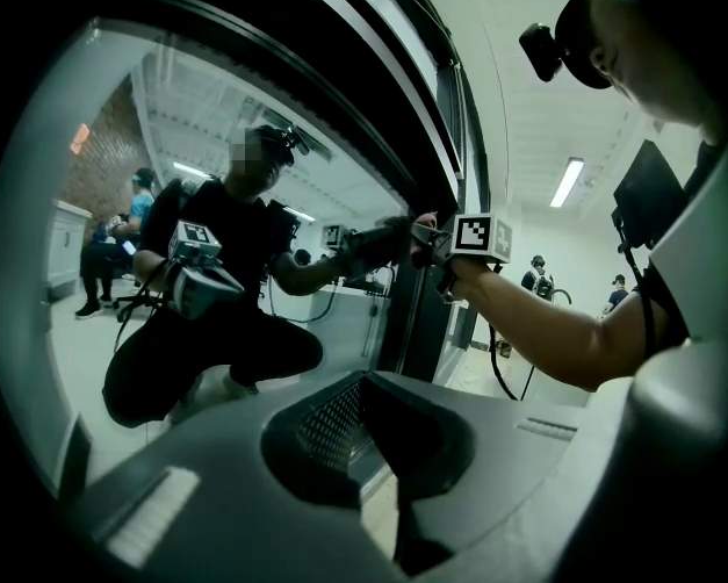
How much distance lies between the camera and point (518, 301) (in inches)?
8.21

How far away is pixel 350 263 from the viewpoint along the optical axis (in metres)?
0.413

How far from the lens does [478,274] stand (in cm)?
24.8

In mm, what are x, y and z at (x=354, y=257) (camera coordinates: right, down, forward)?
(-22, -81, 408)

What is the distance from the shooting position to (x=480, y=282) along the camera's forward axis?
0.812ft

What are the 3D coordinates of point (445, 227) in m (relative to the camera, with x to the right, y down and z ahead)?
(0.255, -0.202, 0.503)

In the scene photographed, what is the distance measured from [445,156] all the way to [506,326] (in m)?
0.371

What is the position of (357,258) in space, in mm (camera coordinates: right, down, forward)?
(-16, -78, 409)

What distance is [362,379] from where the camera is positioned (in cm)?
10.1

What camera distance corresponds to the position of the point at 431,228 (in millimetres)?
320

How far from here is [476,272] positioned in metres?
0.251

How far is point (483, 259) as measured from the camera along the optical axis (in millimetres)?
246

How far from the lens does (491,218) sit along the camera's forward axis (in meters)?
0.217
